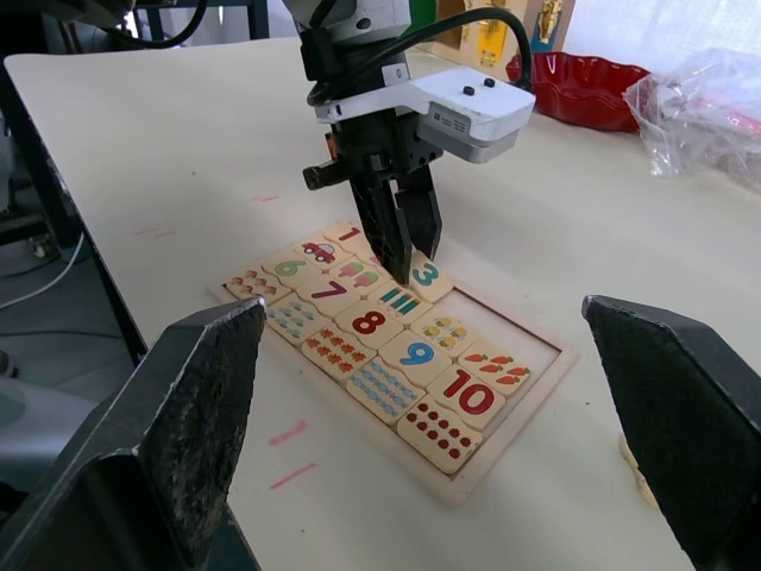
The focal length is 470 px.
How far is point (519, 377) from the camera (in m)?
0.265
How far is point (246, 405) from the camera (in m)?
0.090
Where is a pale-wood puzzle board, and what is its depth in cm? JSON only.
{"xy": [440, 375], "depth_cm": 26.1}
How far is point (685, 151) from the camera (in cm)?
51.2
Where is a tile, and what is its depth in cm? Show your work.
Location: (436, 433)
Edge pixels: (410, 411), (467, 457)
Apparent size = sqrt((467 - 410)^2 + (457 - 411)^2) = 73 px
Actual size: about 3.6 cm
Depth = focal length * actual size / apparent size = 470 * 3.6 / 73 = 23.2 cm
